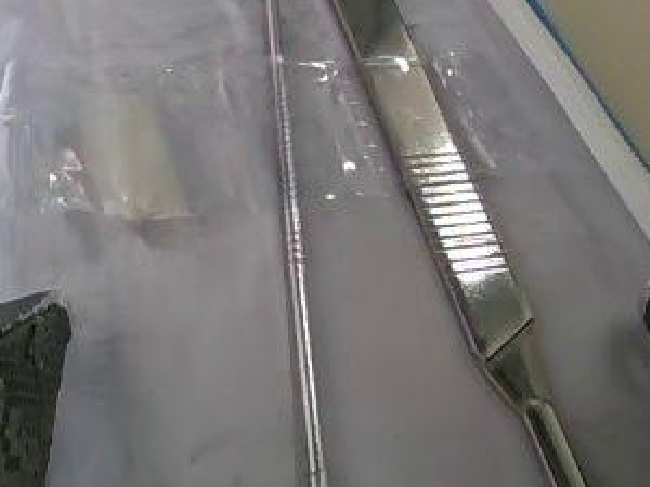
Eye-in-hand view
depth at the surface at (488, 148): 12.5 cm
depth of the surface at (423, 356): 10.0 cm
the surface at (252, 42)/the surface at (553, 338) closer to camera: the surface at (553, 338)
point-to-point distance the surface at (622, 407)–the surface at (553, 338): 1.1 cm
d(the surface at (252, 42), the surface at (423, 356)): 6.7 cm
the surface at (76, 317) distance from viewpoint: 10.3 cm
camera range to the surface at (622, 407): 9.8 cm
